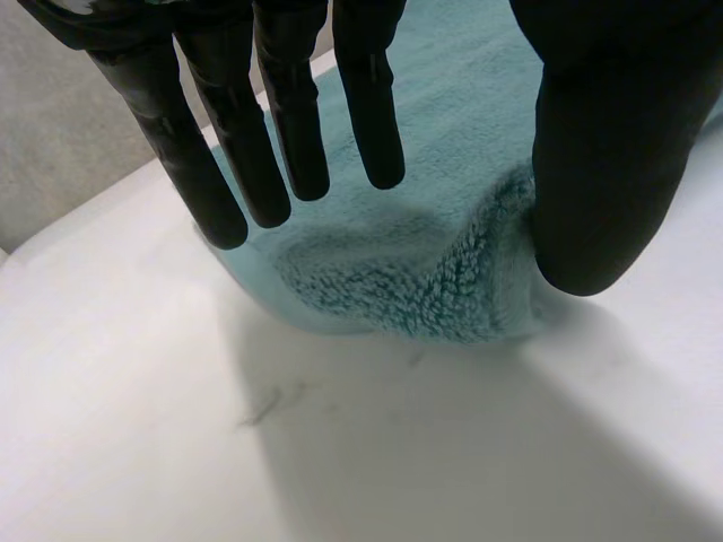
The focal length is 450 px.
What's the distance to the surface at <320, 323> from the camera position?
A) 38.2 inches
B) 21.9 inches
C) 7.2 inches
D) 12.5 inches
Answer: D) 12.5 inches
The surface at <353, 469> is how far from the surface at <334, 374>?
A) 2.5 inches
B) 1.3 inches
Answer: A) 2.5 inches
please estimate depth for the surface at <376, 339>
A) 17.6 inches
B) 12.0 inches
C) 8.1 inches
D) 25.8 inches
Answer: B) 12.0 inches
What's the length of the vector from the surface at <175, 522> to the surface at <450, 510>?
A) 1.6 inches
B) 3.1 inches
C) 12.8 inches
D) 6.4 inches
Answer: D) 6.4 inches
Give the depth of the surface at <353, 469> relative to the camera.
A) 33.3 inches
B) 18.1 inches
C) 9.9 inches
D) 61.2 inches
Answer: C) 9.9 inches
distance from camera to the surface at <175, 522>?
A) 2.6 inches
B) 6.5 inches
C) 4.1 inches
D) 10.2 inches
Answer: D) 10.2 inches
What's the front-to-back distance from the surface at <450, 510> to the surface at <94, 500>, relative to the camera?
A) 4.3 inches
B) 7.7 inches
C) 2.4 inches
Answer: C) 2.4 inches
